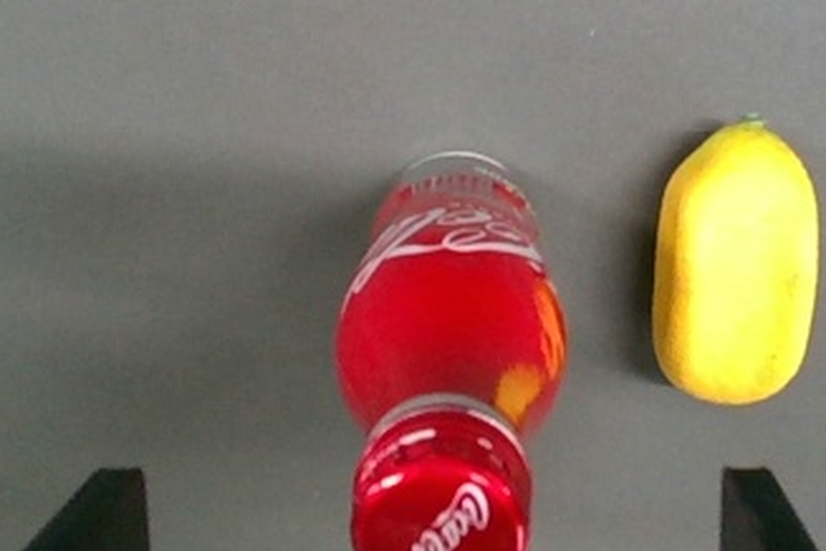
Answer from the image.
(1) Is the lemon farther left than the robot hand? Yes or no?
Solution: no
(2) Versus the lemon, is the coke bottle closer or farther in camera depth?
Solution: closer
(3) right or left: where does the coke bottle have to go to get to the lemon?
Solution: right
